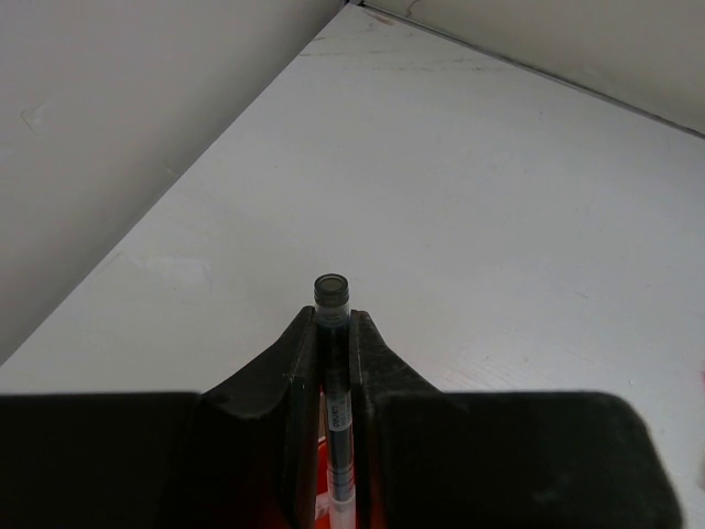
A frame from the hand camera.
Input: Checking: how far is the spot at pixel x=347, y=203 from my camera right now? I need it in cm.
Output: The camera is 42.3 centimetres from the spot at pixel x=347, y=203.
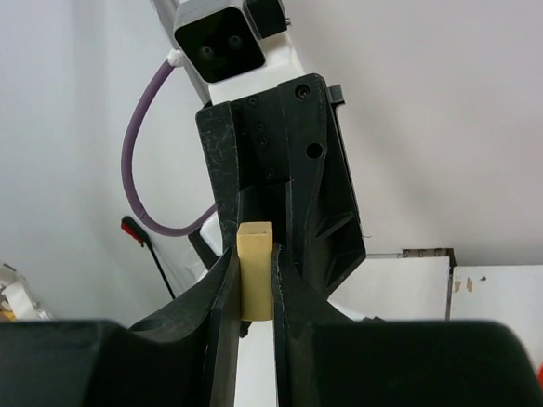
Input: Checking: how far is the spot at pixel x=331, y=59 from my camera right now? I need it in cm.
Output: The camera is 57.1 centimetres from the spot at pixel x=331, y=59.
